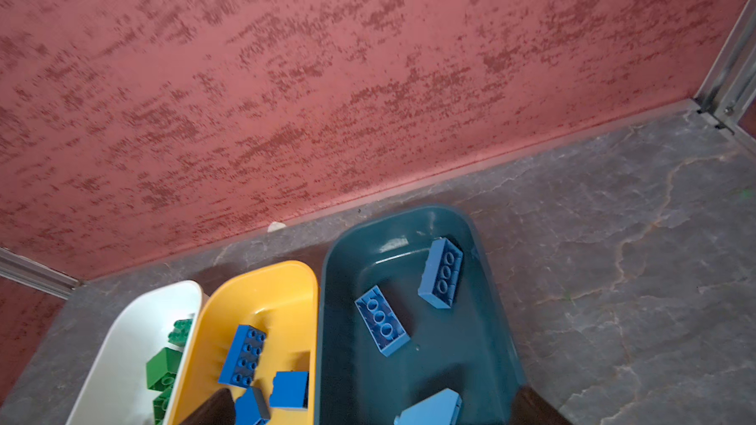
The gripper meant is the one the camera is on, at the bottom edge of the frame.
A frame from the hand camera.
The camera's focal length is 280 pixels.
### What's the remaining forward stroke to the teal container seen at (459, 352) (inches)? A rough figure will do. Answer in a sentence.
The axial distance from the jaws to the teal container seen at (459, 352) is 5 in.

### Distance the end effector must still advance to draw even with the yellow container seen at (268, 298) (inches)? A rough figure will do. Answer in a sentence.
The along-axis distance from the fingertips to the yellow container seen at (268, 298) works out to 10 in.

### The teal container seen at (459, 352) is to the right of the end effector, true?
yes

### Does the yellow container seen at (268, 298) appear on the right-hand side relative to the gripper?
no

